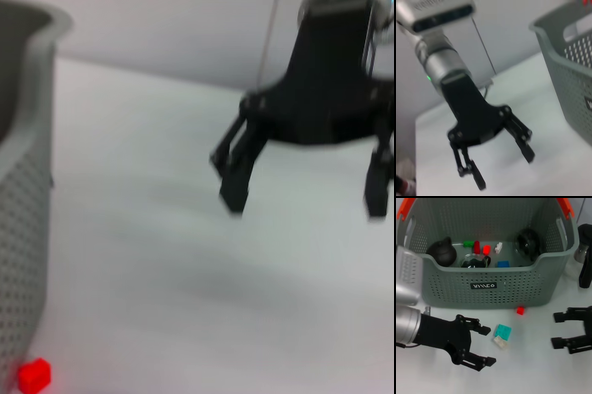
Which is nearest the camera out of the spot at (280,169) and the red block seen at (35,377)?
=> The red block seen at (35,377).
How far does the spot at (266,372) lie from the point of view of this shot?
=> ~32.0 cm.
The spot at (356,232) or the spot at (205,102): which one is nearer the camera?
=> The spot at (356,232).
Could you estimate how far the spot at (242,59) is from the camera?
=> ~75.1 cm.
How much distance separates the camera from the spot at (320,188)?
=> ~52.9 cm.
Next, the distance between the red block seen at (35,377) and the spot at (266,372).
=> ~13.6 cm.
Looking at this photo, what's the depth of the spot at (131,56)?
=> ~76.8 cm.
